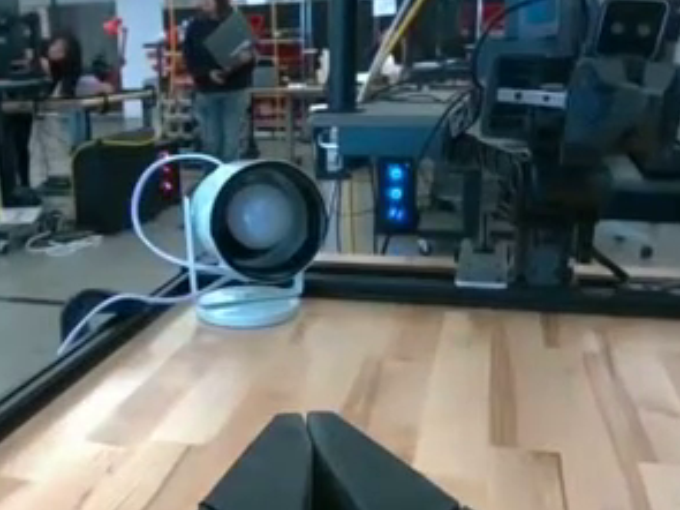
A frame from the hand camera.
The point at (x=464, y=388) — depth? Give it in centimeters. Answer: 57.7 cm
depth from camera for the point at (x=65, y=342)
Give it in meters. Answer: 0.635 m
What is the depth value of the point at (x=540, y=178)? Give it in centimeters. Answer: 70.5 cm
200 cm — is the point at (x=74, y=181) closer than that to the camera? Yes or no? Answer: no
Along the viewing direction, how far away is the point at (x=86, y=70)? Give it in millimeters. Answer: 5013 mm
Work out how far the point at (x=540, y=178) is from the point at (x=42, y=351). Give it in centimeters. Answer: 254.8 cm
